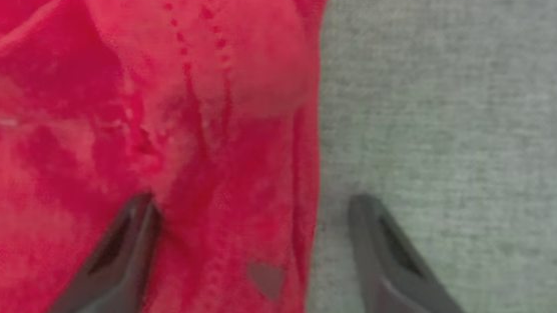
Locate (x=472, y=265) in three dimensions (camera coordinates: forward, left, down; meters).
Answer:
(0.102, -0.040, 0.022)

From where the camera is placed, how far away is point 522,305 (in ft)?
0.34

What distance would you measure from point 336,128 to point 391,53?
1.8cm

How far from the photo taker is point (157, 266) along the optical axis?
0.09 metres

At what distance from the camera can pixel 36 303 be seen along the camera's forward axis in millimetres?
89

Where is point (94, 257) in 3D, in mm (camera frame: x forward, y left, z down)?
(81, 31, 17)

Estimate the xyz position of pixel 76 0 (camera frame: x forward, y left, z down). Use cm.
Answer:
(7.8, 3.3, -2.5)

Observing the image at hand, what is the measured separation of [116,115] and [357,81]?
47 millimetres

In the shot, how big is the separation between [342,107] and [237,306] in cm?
4.3

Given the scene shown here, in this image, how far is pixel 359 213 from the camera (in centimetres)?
9.5

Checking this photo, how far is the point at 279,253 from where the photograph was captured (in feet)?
0.29

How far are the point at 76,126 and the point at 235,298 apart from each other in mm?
44

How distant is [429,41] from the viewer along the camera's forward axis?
100 millimetres

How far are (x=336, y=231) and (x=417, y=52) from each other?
39 millimetres

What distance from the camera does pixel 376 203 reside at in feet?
0.32

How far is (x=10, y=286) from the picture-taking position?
8.8 centimetres

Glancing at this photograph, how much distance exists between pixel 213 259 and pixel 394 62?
5.2 centimetres

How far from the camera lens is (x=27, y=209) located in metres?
0.09
